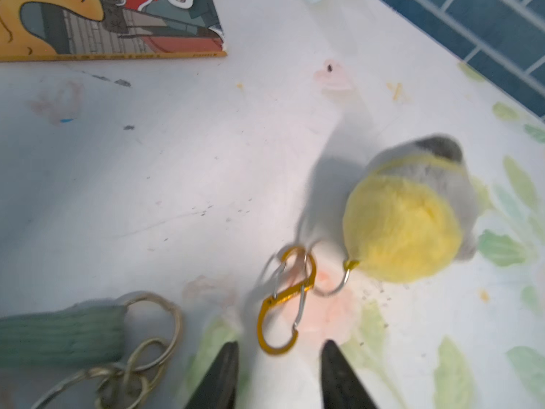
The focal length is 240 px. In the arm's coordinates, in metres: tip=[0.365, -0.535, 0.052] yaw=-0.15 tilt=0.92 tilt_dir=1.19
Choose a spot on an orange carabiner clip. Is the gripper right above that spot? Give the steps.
Orange carabiner clip: at (304, 285)
Where the gripper would land: (263, 341)
Error right in the image ≈ 0.023 m
Error up in the image ≈ 0.025 m
Image right, in the arm's axes = (cos(yaw), sin(yaw)) = (cos(-0.15), sin(-0.15)) = (0.989, -0.149)
Image up, in the arm's axes = (-sin(yaw), cos(yaw)) = (0.149, 0.989)
Move = error right × image right + error up × image up = 0.023 × (0.989, -0.149) + 0.025 × (0.149, 0.989) = (0.026, 0.021) m
Target = tip + move = (0.365, -0.535) + (0.026, 0.021) = (0.391, -0.514) m
Distance to move = √(0.026² + 0.021²) = 0.033 m
Lined up (within 0.02 m)? 0.033 ≥ 0.02, so no
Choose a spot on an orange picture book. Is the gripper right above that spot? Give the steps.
Orange picture book: at (7, 15)
Where the gripper would land: (263, 341)
Error right in the image ≈ -0.149 m
Error up in the image ≈ 0.152 m
Image right, in the arm's axes = (cos(yaw), sin(yaw)) = (cos(-0.15), sin(-0.15)) = (0.989, -0.149)
Image up, in the arm's axes = (-sin(yaw), cos(yaw)) = (0.149, 0.989)
Move = error right × image right + error up × image up = -0.149 × (0.989, -0.149) + 0.152 × (0.149, 0.989) = (-0.125, 0.173) m
Target = tip + move = (0.365, -0.535) + (-0.125, 0.173) = (0.240, -0.362) m
Distance to move = √((-0.125)² + 0.173²) = 0.213 m
Lined up (within 0.02 m)? 0.213 ≥ 0.02, so no
